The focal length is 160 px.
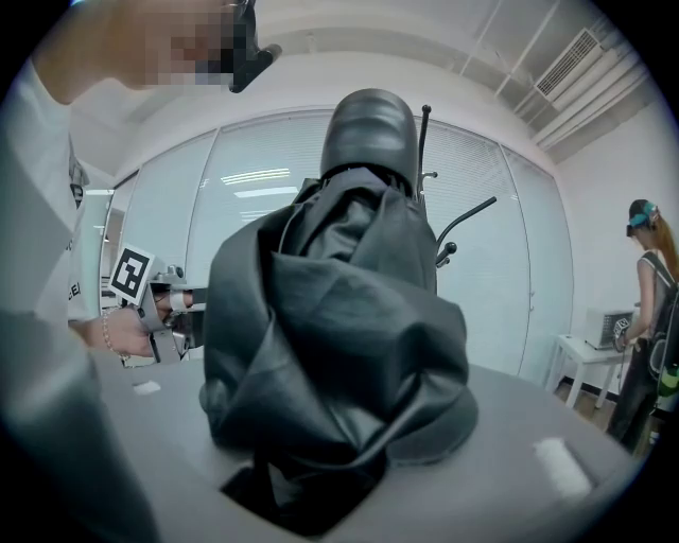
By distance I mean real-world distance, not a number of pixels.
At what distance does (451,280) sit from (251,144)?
5.119ft

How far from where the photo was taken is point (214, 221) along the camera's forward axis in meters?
0.876

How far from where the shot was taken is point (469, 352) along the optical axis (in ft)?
2.199

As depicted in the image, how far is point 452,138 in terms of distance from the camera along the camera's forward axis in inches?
32.22

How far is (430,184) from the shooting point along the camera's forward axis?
78.3 cm

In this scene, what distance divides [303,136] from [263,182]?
17.28 inches

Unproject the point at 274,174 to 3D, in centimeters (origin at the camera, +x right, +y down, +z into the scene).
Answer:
(-40.2, -58.3, 86.6)

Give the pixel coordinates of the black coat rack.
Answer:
[424,139]

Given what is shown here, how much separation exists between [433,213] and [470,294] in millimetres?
473

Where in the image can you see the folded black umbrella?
[341, 309]

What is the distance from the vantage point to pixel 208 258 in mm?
857

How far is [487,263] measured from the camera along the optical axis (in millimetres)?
710

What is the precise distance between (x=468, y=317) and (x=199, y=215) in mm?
1787

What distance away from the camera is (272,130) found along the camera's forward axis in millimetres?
916

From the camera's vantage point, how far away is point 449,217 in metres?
0.757

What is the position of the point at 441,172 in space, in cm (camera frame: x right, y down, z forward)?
(61.7, -58.4, 78.7)
